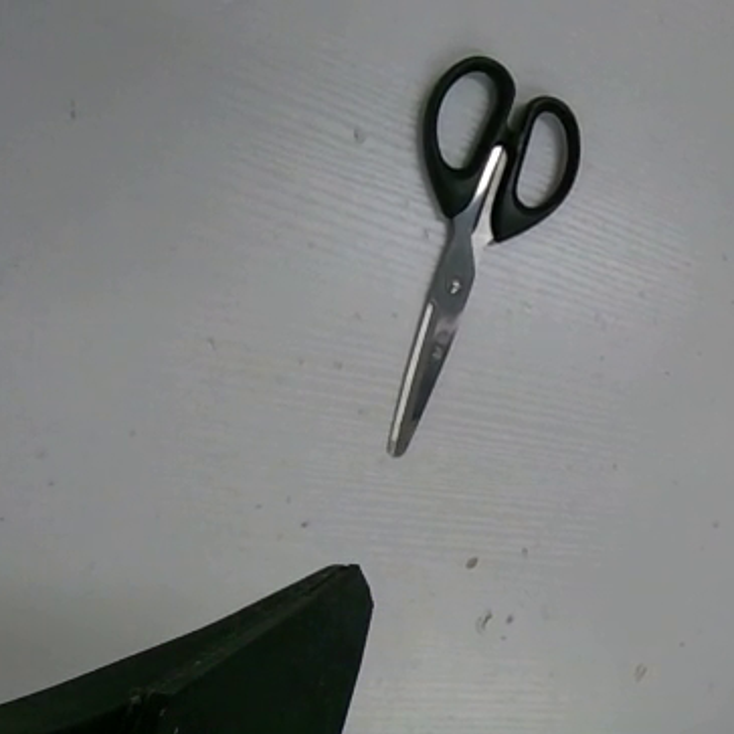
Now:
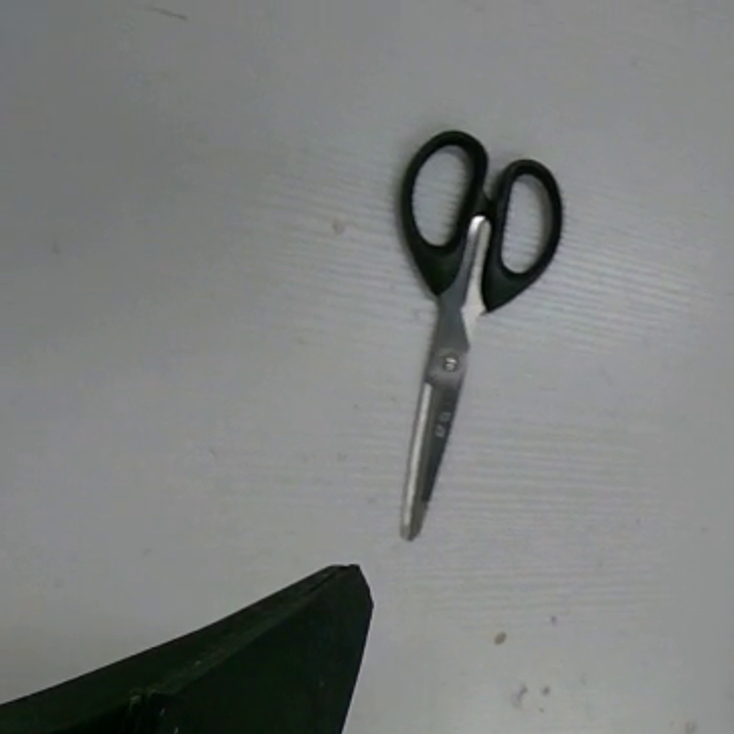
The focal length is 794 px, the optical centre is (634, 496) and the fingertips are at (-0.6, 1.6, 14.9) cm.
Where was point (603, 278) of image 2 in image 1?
[608, 225]
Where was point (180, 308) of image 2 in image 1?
[193, 193]
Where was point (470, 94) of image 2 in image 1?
[502, 27]
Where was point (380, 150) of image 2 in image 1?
[409, 65]
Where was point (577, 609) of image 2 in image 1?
[548, 544]
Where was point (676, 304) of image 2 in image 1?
[673, 261]
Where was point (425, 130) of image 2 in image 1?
[455, 52]
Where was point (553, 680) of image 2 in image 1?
[517, 610]
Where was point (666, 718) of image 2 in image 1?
[622, 660]
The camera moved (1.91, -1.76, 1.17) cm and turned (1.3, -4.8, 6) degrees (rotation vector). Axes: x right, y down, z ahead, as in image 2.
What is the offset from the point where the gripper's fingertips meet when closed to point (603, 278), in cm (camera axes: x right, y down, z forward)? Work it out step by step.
Same point in image 1: (608, 225)
Lens distortion: small
With the camera's turn undone = (608, 225) rotated by (-1.3, 4.8, -6) degrees = (647, 246)
Shift in x = 647 − 603 = 44 px
Pixels from centre = 647 − 634 = 13 px
Depth = (focal length × move right − pixels from centre × move ahead) / shift = (794 × 1.91 − 13 × 1.17) / 44 = (1516.54 − 15.21) / 44 = 1501.33 / 44 = 34.1 cm
Right of the camera = (x − centre x) × depth / focal length = (603 − 634) × 34.1 / 794 = -1.3 cm
Down from the camera = (y − centre y) × depth / focal length = (278 − 496) × 34.1 / 794 = -9.4 cm
Offset = (right, down, depth) − fingertips = (-1.3, -9.4, 34.1) − (-0.6, 1.6, 14.9) = (-0.7, -11.0, 19.2) cm
If I closed now, would that point be between the fingertips? no
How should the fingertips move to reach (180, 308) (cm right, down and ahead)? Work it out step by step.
Same point in image 1: (193, 193)
Lens distortion: small
With the camera's turn undone = (193, 193) rotated by (-1.3, 4.8, -6) degrees = (253, 268)
Shift in x = 253 − 180 = 73 px
Pixels from centre = 253 − 634 = -381 px
Depth = (focal length × move right − pixels from centre × move ahead) / shift = (794 × 1.91 − (-381) × 1.17) / 73 = (1516.54 − (-445.77)) / 73 = 1962.31 / 73 = 26.9 cm
Right of the camera ≈ -15.5 cm
Down from the camera ≈ -6.5 cm
Offset = (right, down, depth) − fingertips = (-15.5, -6.5, 26.9) − (-0.6, 1.6, 14.9) = (-14.9, -8.1, 12.0) cm
If I closed now, would that point be between the fingertips? no
